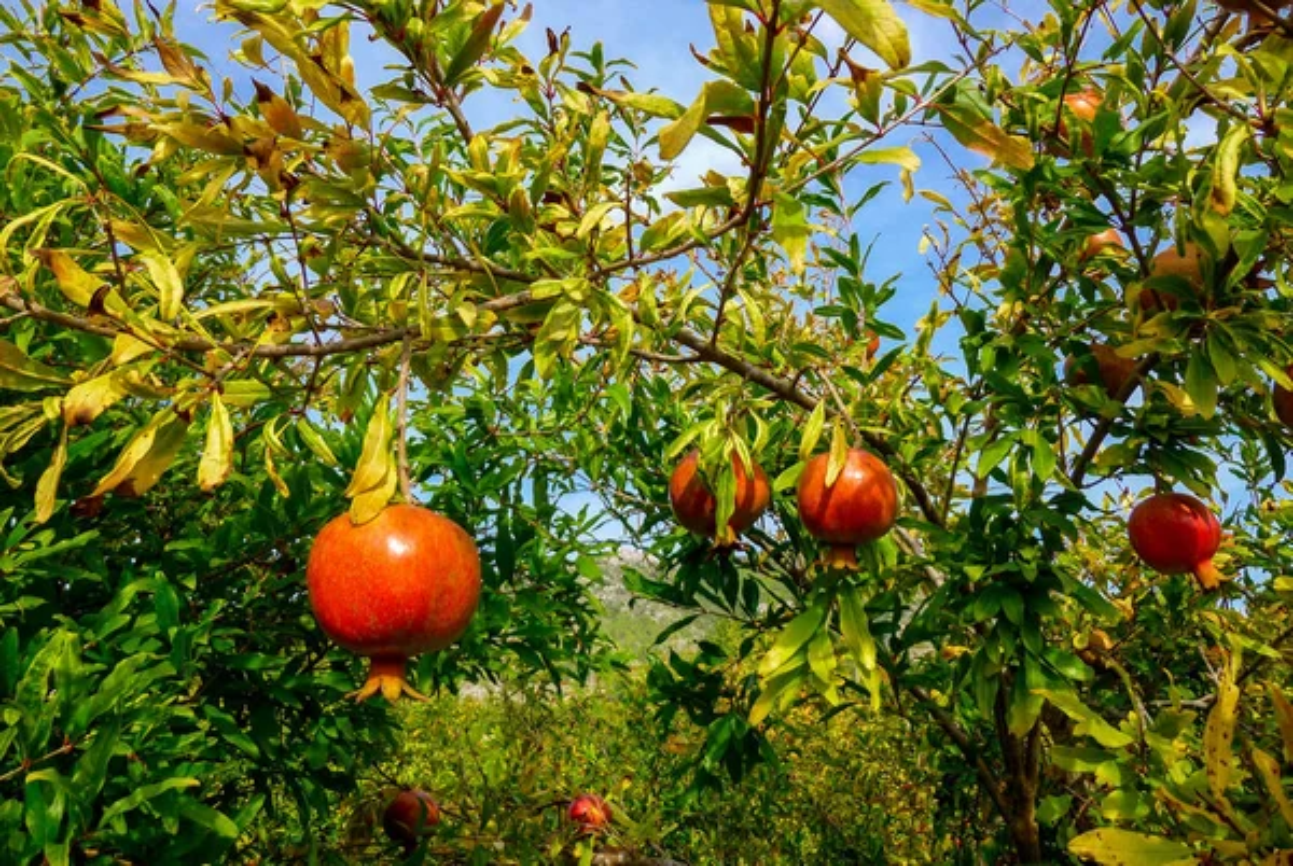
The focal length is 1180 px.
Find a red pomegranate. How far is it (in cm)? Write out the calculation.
Pixel: (393, 589)
Opposite edges: (356, 699), (429, 511)
Apparent size = √((429 − 356)² + (699 − 511)²) = 202 px
True size ≈ 9.9 cm
Distance from the camera = focal length × true size / apparent size = 1180 × 9.9 / 202 = 57.8 cm
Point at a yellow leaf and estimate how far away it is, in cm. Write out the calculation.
Pixel: (1220, 735)
Opposite edges: (1216, 798), (1229, 664)
Apparent size = √((1229 − 1216)² + (798 − 664)²) = 135 px
True size ≈ 6.7 cm
Distance from the camera = focal length × true size / apparent size = 1180 × 6.7 / 135 = 58.6 cm
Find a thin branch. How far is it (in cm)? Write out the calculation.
Pixel: (404, 421)
Opposite edges: (404, 498), (406, 330)
Apparent size = √((406 − 404)² + (498 − 330)²) = 168 px
True size ≈ 8.2 cm
Distance from the camera = focal length × true size / apparent size = 1180 × 8.2 / 168 = 57.6 cm
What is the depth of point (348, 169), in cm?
63.8
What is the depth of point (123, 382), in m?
0.588
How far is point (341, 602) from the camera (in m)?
0.574
